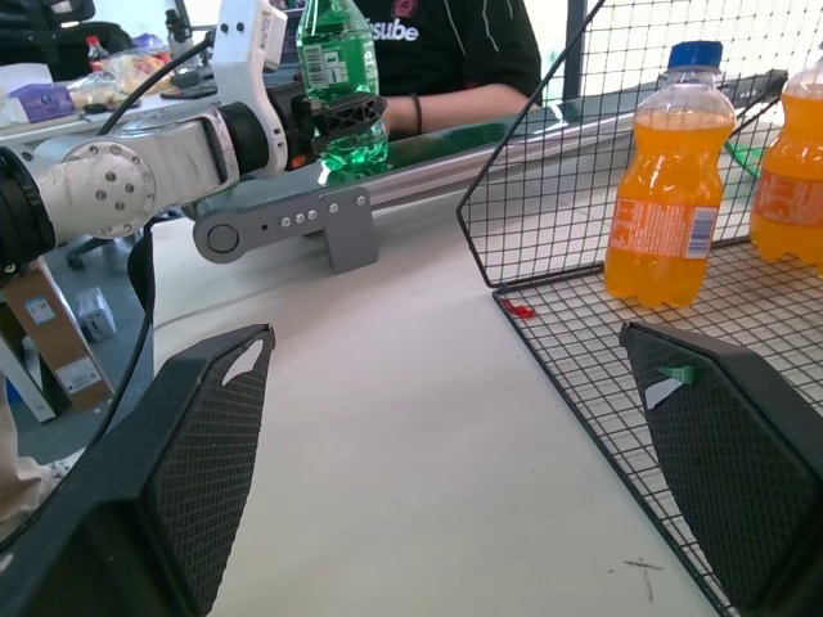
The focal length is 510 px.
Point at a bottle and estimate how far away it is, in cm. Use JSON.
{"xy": [670, 192], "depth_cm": 29.9}
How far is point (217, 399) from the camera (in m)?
0.072
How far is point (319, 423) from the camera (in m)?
0.283
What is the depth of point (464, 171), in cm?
44.8
